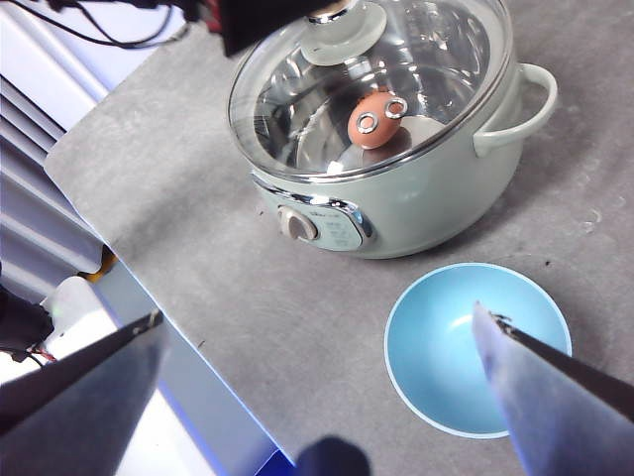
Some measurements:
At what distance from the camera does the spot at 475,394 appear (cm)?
Approx. 32.7 cm
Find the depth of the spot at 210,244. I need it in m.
Approx. 0.523 m
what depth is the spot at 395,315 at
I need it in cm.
Approx. 33.5 cm
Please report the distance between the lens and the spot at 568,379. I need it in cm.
Approx. 9.3 cm
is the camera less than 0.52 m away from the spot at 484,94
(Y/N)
Y
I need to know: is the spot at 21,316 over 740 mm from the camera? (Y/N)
N
